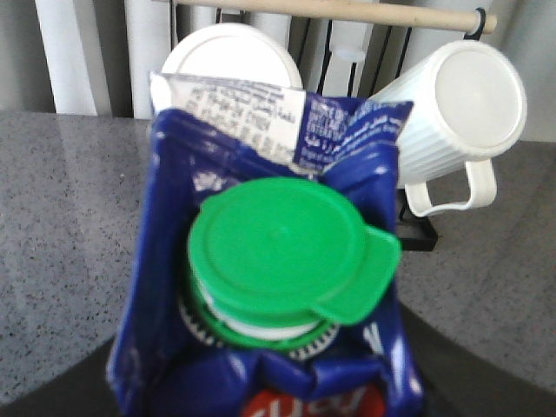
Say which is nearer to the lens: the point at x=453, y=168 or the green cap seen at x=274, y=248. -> green cap seen at x=274, y=248
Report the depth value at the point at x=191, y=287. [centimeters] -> 7.6
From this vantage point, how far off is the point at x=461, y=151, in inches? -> 10.1
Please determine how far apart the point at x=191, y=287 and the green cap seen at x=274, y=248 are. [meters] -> 0.017
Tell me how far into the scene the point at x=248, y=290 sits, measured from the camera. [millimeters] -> 68
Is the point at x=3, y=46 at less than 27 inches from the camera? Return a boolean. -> True
